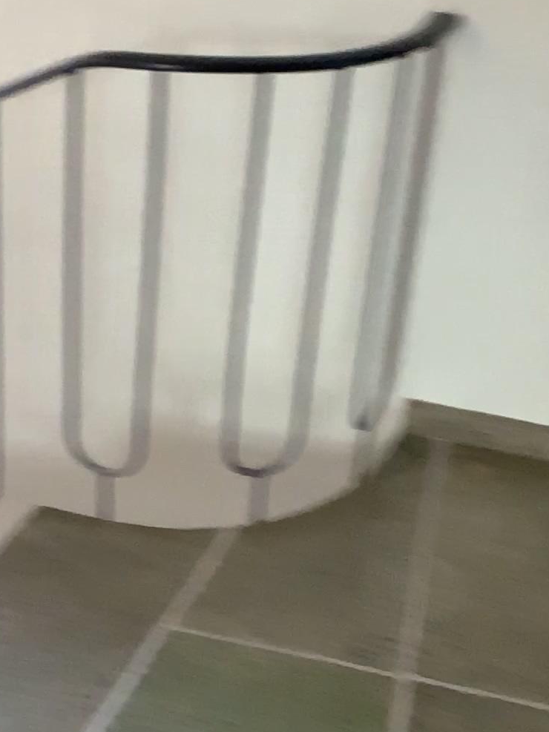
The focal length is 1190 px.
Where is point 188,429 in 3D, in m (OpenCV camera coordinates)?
(-0.20, 0.14, 2.76)

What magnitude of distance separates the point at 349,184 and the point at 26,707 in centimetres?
112

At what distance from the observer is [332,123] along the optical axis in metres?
2.31

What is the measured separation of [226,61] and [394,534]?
3.13ft

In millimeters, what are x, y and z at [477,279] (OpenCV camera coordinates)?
(413, -177, 2416)

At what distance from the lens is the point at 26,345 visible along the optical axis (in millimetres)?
2752

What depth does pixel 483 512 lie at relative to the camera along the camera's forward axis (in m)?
2.40

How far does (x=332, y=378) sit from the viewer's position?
2.59m

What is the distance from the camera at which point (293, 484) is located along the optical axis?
2619 millimetres

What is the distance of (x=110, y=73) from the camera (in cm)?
216

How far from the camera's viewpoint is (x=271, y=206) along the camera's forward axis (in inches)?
95.5

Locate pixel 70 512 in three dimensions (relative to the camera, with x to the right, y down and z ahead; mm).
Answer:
(-416, 297, 2499)

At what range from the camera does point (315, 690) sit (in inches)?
78.6

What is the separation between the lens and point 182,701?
6.39 feet
